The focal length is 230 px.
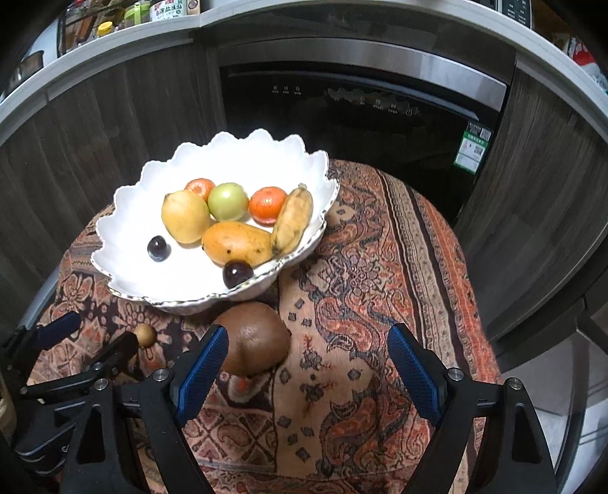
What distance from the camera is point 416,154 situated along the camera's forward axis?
0.35 m

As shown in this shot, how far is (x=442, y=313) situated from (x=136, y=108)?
63.7cm

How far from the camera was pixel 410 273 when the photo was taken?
234mm

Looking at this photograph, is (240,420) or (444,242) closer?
(240,420)

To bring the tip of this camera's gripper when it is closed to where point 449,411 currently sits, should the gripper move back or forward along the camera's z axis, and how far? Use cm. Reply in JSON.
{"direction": "back", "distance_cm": 7.7}

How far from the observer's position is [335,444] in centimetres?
13.4

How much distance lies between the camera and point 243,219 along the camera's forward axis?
26.8 cm

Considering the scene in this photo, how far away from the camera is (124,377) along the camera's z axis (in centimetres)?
15.2

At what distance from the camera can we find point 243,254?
0.672ft

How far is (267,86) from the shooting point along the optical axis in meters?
0.39

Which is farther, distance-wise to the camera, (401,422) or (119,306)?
(119,306)

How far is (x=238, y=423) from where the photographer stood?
0.14 m

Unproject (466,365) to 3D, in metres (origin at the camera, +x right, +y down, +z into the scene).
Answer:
(0.148, 0.096, 0.165)

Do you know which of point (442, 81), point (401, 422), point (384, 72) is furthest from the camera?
point (384, 72)

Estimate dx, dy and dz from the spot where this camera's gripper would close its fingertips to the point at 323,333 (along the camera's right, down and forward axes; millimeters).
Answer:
(13, 25, 65)

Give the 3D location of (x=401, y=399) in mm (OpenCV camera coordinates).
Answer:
(76, 111, 154)

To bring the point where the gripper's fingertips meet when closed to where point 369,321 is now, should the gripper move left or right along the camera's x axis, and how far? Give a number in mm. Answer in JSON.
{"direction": "right", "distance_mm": 56}

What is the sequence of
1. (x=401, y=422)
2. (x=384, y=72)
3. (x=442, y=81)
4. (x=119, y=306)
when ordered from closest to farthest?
(x=401, y=422), (x=119, y=306), (x=442, y=81), (x=384, y=72)

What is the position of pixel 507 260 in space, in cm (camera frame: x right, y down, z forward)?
(42.7, -0.2, 36.2)

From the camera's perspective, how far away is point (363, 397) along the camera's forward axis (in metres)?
0.16

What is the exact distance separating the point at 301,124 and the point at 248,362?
45.4 centimetres

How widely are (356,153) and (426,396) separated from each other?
0.44 metres

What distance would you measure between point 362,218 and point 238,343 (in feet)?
0.70

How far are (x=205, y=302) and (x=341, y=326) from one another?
115 mm

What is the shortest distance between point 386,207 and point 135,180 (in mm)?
528

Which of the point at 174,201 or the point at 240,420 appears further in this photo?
the point at 174,201

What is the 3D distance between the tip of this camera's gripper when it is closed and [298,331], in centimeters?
6.9
